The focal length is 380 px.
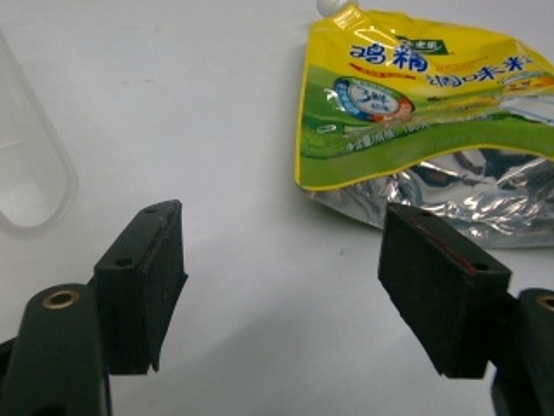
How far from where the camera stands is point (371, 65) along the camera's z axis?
8.84 inches

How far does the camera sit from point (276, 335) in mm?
125

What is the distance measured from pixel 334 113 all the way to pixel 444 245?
0.380 feet

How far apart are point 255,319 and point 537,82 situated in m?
0.179

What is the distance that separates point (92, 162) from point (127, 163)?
1.7cm

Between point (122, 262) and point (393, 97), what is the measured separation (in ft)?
0.571

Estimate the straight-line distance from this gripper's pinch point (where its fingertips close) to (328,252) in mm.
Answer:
41

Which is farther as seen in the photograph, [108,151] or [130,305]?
[108,151]

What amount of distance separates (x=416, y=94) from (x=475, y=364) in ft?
0.536

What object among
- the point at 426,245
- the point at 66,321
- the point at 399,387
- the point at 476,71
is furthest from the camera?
the point at 476,71

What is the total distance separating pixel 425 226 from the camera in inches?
3.45

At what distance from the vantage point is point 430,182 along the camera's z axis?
0.484 feet

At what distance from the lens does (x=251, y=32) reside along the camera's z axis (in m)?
0.270

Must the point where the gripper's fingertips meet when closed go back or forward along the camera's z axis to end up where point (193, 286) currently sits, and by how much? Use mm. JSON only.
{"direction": "forward", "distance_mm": 20}

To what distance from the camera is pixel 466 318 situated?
0.072 metres

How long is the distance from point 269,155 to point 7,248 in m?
0.118

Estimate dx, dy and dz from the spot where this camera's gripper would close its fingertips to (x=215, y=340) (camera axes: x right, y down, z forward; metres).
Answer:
(-0.020, 0.036, 0.008)

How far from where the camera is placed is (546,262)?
0.512 feet

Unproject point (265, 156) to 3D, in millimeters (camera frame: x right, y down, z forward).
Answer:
(-6, -25, 183)

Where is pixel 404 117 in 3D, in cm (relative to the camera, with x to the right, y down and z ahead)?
(5.9, -4.3, 18.1)

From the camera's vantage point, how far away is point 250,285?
137 mm

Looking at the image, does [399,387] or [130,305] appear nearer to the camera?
[130,305]

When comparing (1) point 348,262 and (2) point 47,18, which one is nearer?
(1) point 348,262

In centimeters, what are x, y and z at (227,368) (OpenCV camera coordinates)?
(-1.6, 5.0, 11.7)

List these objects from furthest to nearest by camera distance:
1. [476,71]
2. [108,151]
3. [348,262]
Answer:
[476,71], [108,151], [348,262]

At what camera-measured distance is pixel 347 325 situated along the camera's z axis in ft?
0.426

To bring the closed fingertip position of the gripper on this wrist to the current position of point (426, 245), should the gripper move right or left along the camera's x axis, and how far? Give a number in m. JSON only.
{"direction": "right", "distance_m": 0.031}
